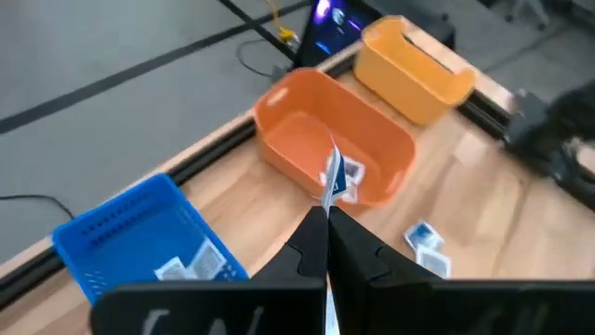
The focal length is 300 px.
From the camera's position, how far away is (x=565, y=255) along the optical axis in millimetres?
477

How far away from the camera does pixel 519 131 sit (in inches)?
22.33

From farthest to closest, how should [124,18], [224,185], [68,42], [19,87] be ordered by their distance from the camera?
1. [124,18]
2. [68,42]
3. [19,87]
4. [224,185]

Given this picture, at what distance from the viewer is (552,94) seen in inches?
97.19

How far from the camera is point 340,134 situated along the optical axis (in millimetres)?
479

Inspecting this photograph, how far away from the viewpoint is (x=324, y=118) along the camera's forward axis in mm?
476

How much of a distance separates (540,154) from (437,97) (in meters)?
0.249

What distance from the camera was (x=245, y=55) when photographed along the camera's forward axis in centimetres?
177.5

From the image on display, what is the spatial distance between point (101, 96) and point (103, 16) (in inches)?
23.49

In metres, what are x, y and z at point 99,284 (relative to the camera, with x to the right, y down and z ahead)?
(-0.192, 0.110, 0.286)

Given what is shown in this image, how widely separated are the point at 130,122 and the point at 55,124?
0.938 ft

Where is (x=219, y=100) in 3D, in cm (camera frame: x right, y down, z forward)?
(-41.3, -36.1, 154.8)

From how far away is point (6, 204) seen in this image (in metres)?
1.063

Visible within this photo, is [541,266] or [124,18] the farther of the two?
[124,18]

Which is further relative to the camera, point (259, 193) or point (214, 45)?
point (214, 45)

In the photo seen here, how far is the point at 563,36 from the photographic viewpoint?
3123 mm

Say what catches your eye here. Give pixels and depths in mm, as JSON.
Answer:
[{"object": "blue bin", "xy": [130, 236], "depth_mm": 328}]

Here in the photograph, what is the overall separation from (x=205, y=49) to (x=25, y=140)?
953 millimetres
